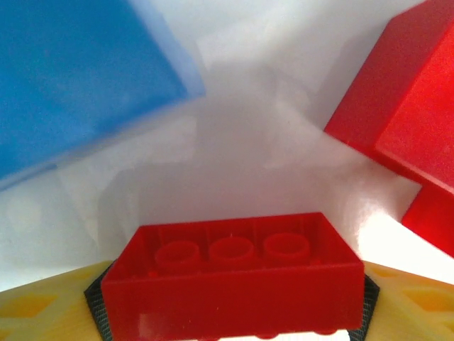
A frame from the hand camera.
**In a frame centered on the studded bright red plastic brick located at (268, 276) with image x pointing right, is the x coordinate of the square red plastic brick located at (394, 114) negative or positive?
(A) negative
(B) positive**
(B) positive

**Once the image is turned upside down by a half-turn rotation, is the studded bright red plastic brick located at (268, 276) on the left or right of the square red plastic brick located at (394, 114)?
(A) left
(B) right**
(B) right

